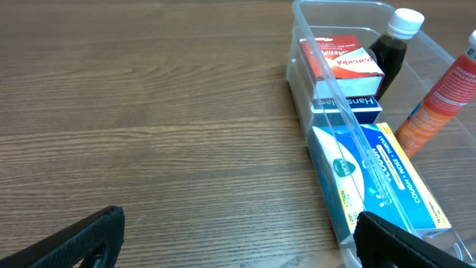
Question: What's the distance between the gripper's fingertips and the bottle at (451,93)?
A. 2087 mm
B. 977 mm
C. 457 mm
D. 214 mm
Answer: D. 214 mm

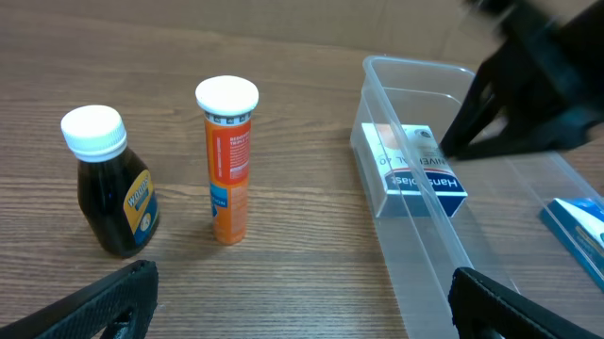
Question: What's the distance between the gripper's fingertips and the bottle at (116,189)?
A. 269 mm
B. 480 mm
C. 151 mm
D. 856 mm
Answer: C. 151 mm

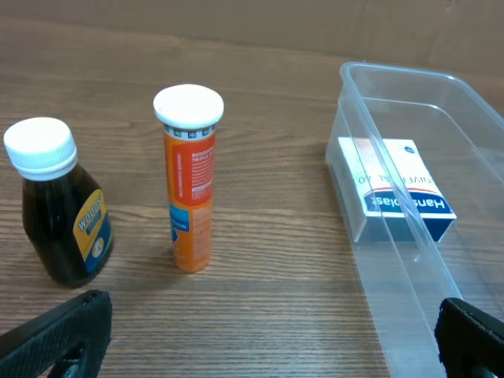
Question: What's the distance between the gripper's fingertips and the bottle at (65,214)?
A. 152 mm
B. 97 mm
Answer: A. 152 mm

